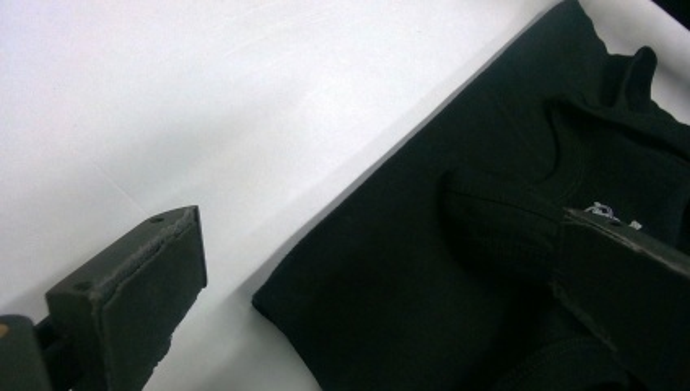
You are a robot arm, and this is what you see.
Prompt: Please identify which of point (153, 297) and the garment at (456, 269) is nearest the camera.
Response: Point (153, 297)

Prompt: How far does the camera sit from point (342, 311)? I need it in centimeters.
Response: 12.8 centimeters

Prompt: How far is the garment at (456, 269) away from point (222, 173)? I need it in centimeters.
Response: 10.9 centimeters

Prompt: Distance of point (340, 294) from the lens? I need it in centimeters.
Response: 13.0 centimeters

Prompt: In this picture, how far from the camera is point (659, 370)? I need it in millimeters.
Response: 64 millimeters

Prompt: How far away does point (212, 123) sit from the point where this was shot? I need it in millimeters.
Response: 152 millimeters

